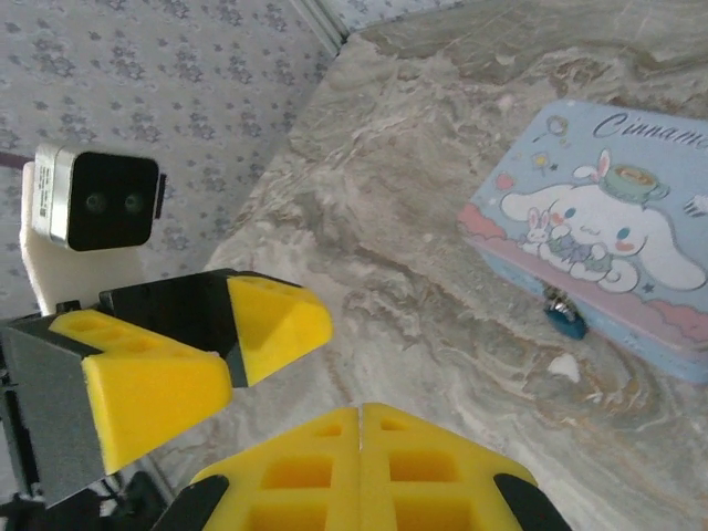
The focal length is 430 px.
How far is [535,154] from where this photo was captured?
0.312 metres

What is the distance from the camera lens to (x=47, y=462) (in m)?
0.127

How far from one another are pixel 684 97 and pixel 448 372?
29.2 centimetres

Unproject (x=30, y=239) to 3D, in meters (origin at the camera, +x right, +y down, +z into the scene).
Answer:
(-0.119, -0.009, 0.156)

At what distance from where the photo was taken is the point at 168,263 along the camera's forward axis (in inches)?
27.37

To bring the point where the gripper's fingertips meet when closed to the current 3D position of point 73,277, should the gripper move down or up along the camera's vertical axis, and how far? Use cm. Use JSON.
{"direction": "up", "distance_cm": 3.1}

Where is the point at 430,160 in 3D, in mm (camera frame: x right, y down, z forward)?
(83, -116, 482)

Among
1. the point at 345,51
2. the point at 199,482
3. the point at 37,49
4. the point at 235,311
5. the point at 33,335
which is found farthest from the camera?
the point at 345,51

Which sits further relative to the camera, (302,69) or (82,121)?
(302,69)

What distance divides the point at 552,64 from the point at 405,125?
0.174 m

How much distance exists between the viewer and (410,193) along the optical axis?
0.477 m

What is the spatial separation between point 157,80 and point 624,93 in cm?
59.3

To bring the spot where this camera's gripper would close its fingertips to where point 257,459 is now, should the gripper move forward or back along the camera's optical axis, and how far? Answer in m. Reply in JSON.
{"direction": "back", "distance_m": 0.024}

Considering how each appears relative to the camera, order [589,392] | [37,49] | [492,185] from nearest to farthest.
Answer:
[589,392] → [492,185] → [37,49]

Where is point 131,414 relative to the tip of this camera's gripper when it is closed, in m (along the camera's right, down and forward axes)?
(-0.062, 0.005, 0.022)

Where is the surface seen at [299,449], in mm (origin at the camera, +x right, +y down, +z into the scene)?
(-10, 31, 72)

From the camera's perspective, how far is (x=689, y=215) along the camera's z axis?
0.233 metres

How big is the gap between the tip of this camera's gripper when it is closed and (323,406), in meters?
0.334

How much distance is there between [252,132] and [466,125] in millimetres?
407

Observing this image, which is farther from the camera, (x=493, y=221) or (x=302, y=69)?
(x=302, y=69)

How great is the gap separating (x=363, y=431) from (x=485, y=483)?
0.94 inches

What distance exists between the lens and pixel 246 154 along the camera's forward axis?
29.25 inches

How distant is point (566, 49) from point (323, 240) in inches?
13.10

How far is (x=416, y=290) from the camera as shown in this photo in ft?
1.350

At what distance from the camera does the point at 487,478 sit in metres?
0.062

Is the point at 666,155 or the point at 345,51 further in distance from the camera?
the point at 345,51

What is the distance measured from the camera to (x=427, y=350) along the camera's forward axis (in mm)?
374
